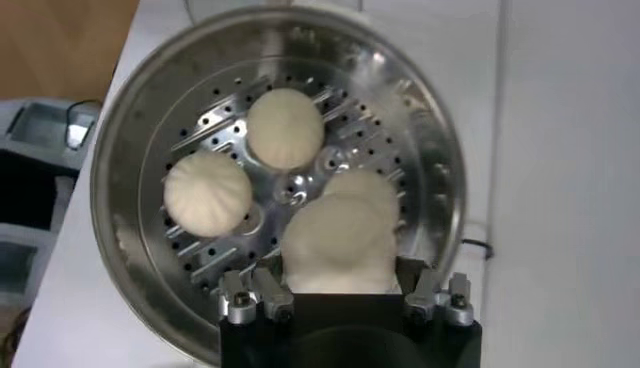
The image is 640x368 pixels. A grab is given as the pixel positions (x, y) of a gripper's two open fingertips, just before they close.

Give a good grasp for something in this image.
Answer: [[174, 231], [245, 161]]

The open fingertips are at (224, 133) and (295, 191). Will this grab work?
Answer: No

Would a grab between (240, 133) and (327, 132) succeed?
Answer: Yes

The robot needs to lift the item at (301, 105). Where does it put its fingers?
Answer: [[238, 127], [328, 138]]

